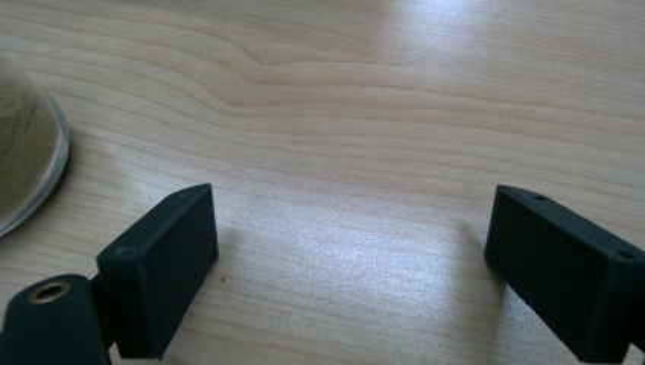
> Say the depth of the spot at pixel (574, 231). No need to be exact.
0.06 meters
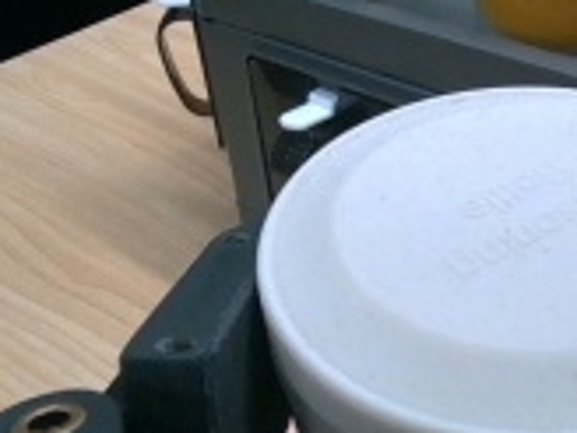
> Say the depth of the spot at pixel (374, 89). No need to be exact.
0.26 meters
